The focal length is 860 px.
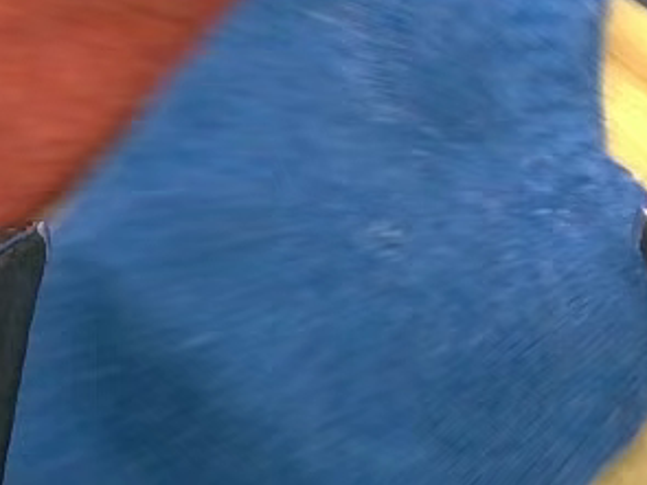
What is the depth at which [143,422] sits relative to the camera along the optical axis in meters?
0.11

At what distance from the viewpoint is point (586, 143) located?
0.13 metres

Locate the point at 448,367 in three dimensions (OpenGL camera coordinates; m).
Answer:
(0.016, -0.016, -0.117)

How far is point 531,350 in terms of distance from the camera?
118 mm

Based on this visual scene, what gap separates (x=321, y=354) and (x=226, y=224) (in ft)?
0.07

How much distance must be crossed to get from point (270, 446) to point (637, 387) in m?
0.05

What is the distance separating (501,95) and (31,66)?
0.07 metres

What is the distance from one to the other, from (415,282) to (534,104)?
0.04 meters

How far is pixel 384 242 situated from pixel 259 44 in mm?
40

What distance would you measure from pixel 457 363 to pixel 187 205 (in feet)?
0.14

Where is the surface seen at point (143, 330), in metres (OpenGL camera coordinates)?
(-0.024, -0.011, -0.112)

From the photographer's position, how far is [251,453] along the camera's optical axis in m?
0.11

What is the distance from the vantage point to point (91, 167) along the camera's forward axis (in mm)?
127

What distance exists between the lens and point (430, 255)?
0.12 m

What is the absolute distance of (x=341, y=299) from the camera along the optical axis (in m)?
0.12

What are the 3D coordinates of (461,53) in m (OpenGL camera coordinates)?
(0.022, 0.030, -0.133)

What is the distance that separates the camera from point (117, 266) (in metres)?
0.12

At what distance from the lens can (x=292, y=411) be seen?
111 mm
